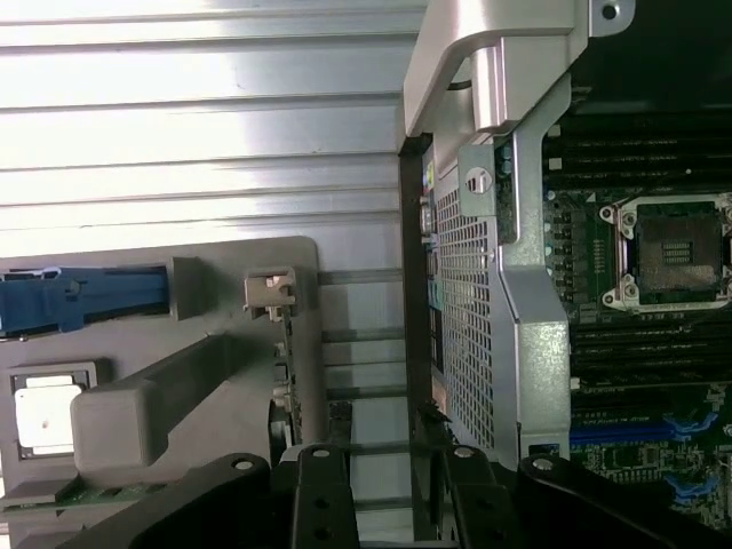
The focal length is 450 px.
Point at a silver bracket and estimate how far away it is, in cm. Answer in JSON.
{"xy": [476, 159], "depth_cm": 15.2}
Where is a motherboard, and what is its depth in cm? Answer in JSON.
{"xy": [638, 183], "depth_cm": 28.9}
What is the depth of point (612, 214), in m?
0.29
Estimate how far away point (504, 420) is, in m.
0.15
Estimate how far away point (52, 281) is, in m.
0.16
